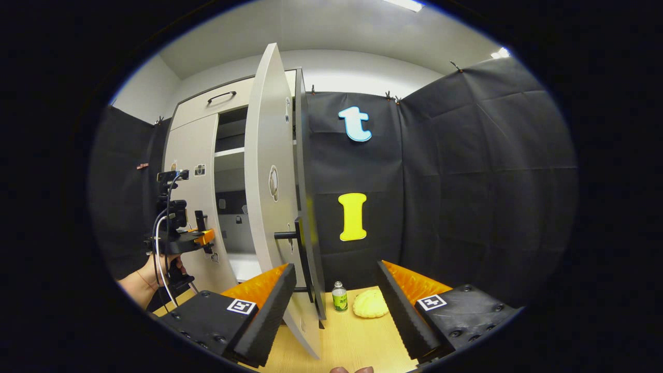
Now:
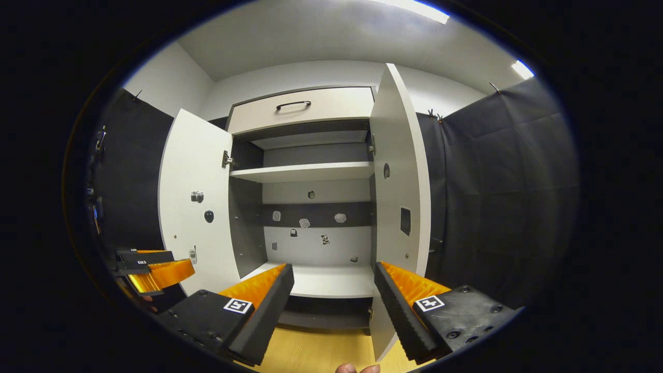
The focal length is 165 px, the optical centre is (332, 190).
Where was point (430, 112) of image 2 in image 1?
[387, 94]
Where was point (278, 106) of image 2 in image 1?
[210, 100]
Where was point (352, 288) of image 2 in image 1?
hidden
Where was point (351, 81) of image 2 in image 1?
[306, 67]
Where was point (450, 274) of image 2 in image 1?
[413, 263]
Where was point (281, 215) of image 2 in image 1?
[226, 202]
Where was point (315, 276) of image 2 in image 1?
[256, 263]
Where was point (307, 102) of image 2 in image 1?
[233, 92]
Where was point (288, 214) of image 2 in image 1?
[232, 202]
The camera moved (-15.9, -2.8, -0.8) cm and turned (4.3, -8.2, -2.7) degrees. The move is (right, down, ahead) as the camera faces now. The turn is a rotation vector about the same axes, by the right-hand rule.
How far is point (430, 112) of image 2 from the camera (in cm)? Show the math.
Match in image 1: (387, 94)
Lens distortion: too large to triangulate
Depth ~ 94.4 cm
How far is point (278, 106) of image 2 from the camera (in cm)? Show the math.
Match in image 1: (210, 100)
Lens distortion: too large to triangulate
Depth ~ 42.9 cm
